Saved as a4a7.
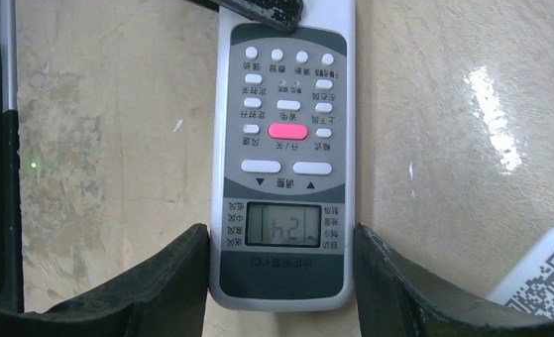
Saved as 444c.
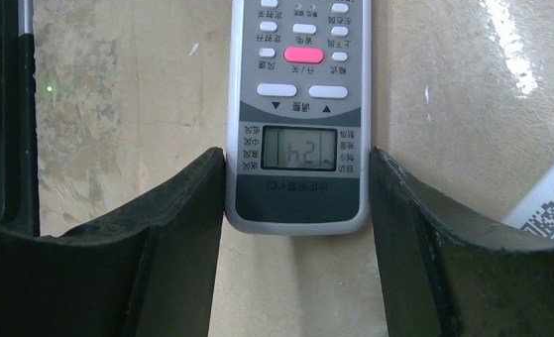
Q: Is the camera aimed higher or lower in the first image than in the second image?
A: Higher
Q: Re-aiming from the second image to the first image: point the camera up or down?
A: Up
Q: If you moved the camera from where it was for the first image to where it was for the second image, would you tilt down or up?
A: Down
